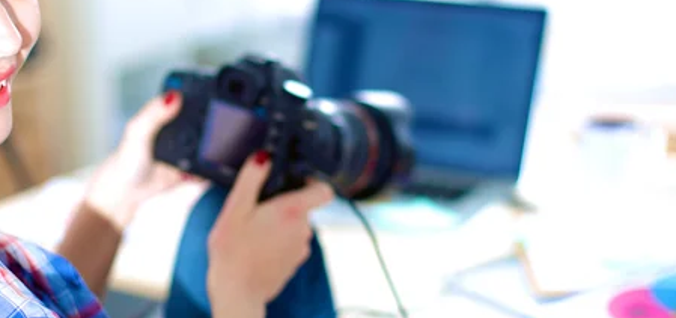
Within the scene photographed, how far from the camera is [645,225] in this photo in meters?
1.13

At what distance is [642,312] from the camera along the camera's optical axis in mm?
820

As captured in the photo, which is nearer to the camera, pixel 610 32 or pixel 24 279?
pixel 24 279

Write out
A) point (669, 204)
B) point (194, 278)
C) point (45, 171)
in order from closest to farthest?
point (194, 278) < point (669, 204) < point (45, 171)

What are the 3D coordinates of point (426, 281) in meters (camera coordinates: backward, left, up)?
(-0.98, -0.11, -0.15)

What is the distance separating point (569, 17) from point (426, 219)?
1.15 metres

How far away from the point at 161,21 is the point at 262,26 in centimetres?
41

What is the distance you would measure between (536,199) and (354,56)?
1.16 feet

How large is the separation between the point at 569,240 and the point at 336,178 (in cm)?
35

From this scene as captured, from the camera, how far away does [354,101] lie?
1.05m

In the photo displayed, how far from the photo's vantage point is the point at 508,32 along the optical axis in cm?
121

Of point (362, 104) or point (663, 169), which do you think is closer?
point (362, 104)

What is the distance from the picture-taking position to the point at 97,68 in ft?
8.11

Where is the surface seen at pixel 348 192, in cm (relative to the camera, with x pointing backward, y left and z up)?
(-101, -1, -4)

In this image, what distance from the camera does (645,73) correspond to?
6.04 ft

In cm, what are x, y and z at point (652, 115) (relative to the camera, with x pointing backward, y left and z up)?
(-136, -52, 7)

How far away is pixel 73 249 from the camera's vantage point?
0.88 m

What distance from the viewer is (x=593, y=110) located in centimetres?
125

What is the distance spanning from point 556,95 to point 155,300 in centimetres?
118

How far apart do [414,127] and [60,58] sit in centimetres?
154

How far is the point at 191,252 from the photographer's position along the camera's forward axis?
85cm

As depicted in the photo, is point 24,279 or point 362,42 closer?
point 24,279

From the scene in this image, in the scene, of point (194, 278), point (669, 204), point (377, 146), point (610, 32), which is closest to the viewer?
point (194, 278)
